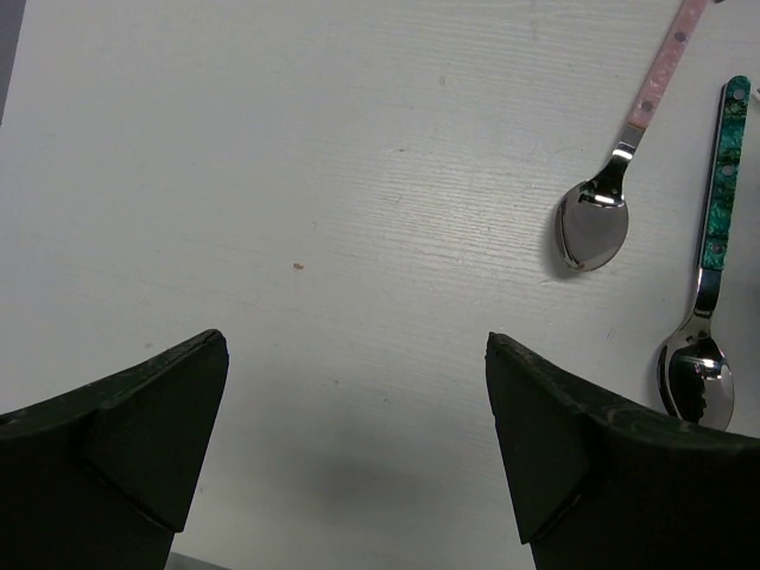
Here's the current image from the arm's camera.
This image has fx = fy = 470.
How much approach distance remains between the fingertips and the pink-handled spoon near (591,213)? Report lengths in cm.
12.0
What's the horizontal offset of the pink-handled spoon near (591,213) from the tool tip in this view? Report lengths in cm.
right 13.0
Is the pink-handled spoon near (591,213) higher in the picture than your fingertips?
yes
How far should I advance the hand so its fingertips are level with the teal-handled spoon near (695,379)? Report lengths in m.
0.041
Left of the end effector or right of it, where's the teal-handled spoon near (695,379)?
right
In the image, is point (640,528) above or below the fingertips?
below
